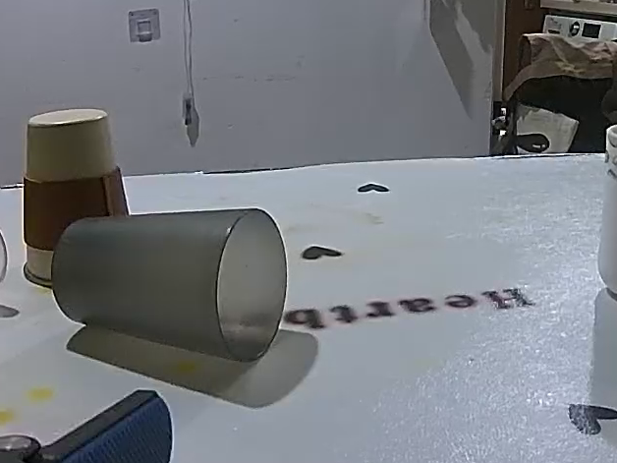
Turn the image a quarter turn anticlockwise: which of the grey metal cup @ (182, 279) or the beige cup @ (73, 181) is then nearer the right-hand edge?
the grey metal cup
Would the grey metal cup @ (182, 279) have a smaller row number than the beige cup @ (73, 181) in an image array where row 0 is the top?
no
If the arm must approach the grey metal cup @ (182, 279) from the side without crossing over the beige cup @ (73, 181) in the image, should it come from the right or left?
right
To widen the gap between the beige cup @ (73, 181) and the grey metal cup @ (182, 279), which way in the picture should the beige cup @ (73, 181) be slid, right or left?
left
